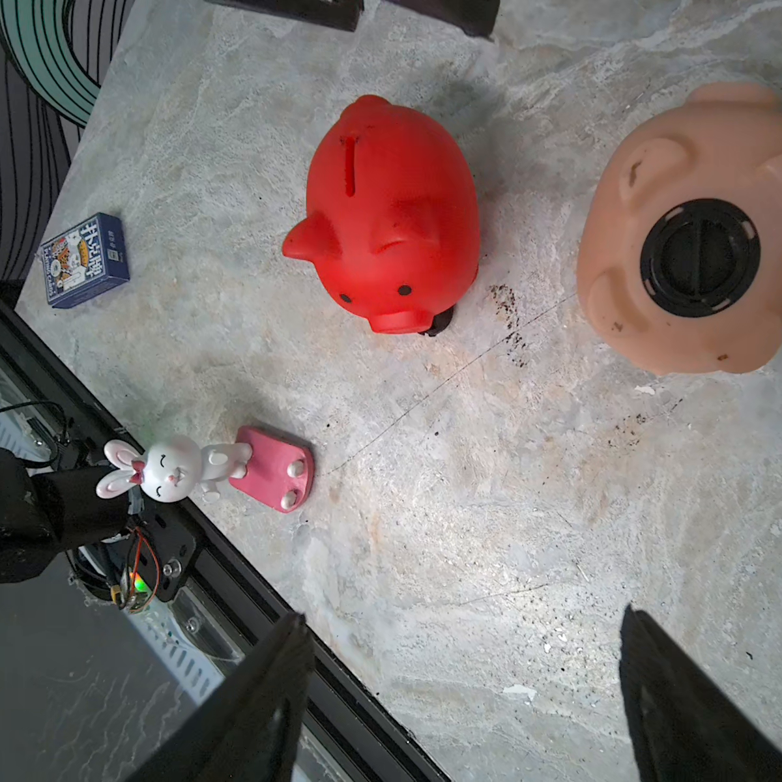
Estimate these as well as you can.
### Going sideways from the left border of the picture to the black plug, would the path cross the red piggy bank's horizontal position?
Yes.

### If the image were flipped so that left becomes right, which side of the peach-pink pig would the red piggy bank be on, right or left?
Right.

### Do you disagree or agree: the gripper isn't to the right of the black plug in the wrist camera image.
Agree.

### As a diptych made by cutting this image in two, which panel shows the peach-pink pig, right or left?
Right.

